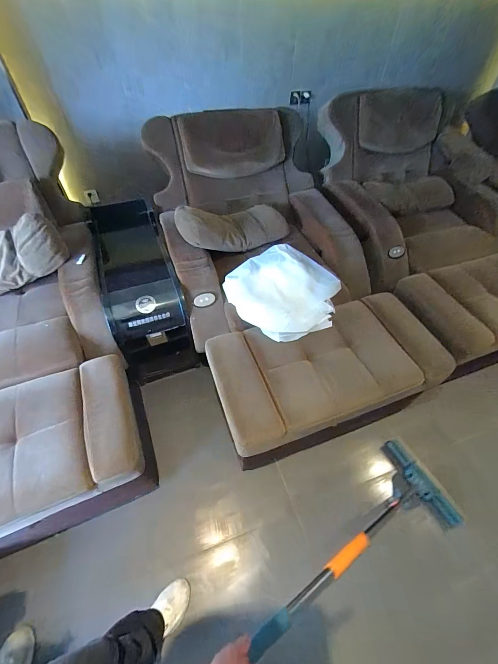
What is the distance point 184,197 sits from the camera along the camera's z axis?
5.965 ft

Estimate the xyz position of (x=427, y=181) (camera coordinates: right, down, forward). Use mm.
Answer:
(1116, -938, 1827)

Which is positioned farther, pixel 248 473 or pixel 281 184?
pixel 281 184

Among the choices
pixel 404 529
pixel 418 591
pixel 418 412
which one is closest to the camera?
pixel 418 591

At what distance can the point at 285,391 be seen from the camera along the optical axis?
1019 mm

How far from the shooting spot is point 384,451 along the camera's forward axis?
135.4 centimetres

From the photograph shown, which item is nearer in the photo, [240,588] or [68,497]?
[68,497]

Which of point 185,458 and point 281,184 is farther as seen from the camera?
point 281,184

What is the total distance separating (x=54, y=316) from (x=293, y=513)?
1.321 m

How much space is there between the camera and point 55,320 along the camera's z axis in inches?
48.98

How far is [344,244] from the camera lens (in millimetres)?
1551

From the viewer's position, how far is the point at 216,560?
1.159 metres

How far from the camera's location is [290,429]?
1010 mm

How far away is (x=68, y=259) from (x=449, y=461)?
6.959 ft

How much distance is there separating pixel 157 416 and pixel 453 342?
60.04 inches

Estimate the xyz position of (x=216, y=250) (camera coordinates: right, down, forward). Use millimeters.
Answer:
(-160, -403, 1456)

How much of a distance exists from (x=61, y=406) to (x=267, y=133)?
1.568 m

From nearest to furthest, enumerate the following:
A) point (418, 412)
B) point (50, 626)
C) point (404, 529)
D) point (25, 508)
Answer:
point (25, 508) → point (50, 626) → point (404, 529) → point (418, 412)

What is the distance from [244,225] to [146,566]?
1651 mm

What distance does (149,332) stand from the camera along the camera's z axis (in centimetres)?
129.8

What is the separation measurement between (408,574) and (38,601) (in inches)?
59.86

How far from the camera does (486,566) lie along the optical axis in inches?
49.03

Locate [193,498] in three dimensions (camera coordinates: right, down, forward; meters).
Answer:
(-0.255, 0.772, 1.354)
